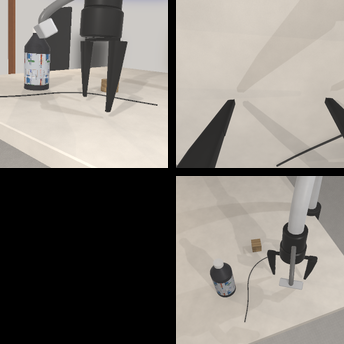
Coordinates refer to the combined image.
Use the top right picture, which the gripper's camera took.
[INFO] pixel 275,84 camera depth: 16cm
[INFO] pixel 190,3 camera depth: 12cm
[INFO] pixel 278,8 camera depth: 12cm
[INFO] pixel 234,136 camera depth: 21cm
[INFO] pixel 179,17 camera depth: 13cm
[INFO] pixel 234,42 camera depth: 14cm
